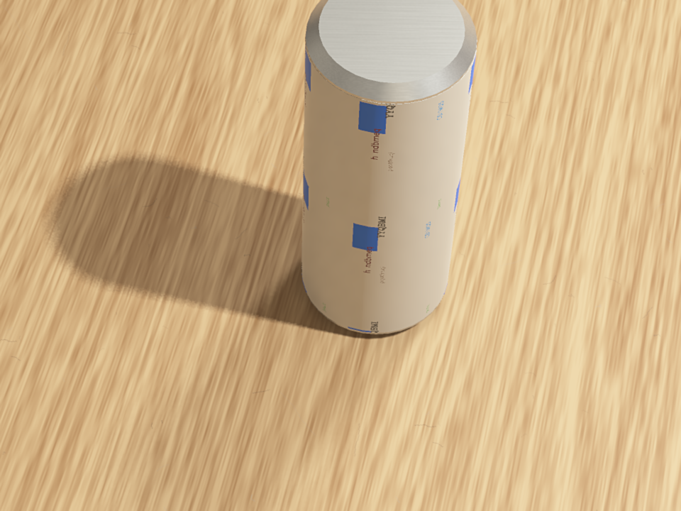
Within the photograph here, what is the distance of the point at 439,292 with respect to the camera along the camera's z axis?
26.26 inches

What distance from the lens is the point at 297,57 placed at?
0.75 metres

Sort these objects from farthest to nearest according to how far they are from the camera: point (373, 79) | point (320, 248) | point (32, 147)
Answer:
point (32, 147) → point (320, 248) → point (373, 79)

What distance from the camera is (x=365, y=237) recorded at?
0.62m

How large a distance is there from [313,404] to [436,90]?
5.46 inches

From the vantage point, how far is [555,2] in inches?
30.30

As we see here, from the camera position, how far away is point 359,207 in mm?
609

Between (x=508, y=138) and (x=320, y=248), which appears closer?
(x=320, y=248)

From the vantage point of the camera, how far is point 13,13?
0.76 metres

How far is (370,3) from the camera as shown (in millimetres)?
583

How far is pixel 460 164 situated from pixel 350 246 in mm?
46

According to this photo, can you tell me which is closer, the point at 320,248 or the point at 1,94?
the point at 320,248

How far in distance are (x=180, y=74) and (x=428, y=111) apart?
0.634 ft

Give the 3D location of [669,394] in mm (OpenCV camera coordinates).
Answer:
(115, 49, 660)

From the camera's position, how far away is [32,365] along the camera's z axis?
660 mm

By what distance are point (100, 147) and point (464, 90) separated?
19.0 centimetres

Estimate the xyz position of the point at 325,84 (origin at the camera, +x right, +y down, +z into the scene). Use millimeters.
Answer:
(-5, -52, 572)
